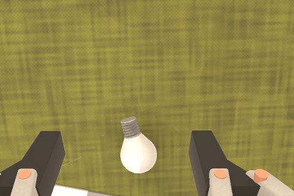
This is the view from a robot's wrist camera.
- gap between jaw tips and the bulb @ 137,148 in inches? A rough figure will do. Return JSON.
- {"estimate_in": 3}
